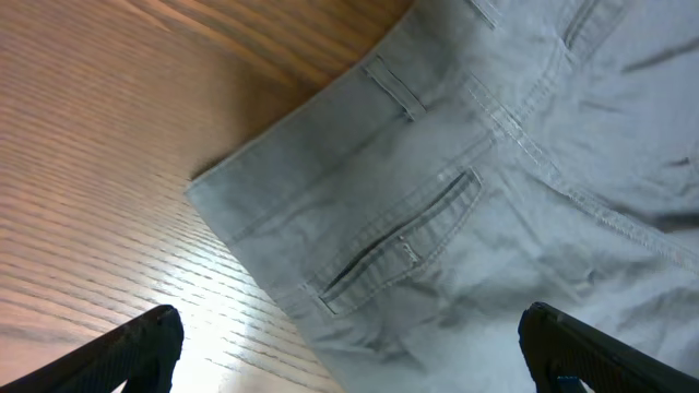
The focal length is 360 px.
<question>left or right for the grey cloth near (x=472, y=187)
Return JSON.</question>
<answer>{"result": "right"}</answer>
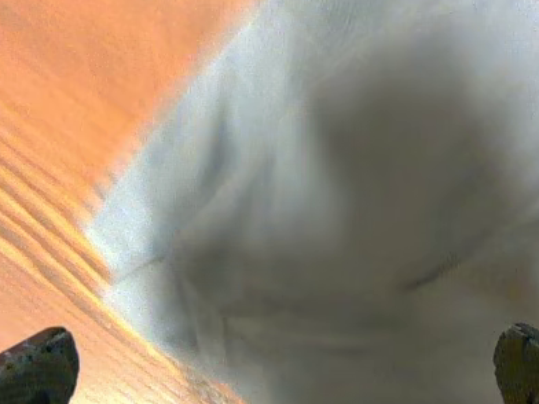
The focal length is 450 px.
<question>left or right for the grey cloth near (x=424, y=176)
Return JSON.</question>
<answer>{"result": "right"}</answer>
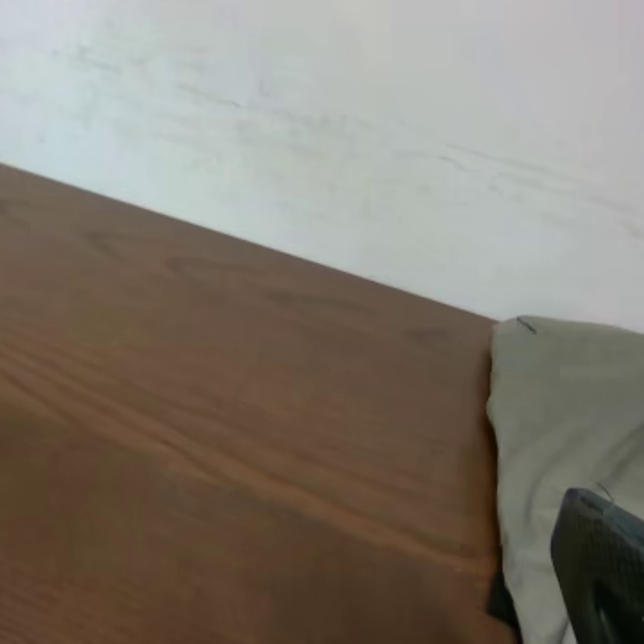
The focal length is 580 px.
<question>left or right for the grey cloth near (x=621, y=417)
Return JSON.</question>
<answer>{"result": "right"}</answer>
